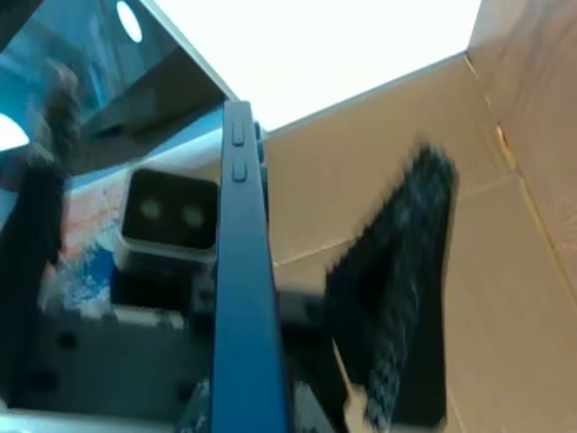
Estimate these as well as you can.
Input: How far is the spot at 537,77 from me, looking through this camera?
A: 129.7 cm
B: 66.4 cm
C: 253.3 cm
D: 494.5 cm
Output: B
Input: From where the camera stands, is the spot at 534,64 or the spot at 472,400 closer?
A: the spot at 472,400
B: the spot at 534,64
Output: B
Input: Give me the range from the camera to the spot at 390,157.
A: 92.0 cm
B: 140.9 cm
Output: A
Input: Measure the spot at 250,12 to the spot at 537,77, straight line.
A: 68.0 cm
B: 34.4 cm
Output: B
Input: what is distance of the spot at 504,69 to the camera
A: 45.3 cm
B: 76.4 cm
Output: B
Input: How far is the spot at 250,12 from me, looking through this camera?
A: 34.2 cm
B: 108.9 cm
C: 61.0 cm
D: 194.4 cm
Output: C
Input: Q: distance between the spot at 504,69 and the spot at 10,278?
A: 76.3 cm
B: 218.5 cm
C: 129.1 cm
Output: A
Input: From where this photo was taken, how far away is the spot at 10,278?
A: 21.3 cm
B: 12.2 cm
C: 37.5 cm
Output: B
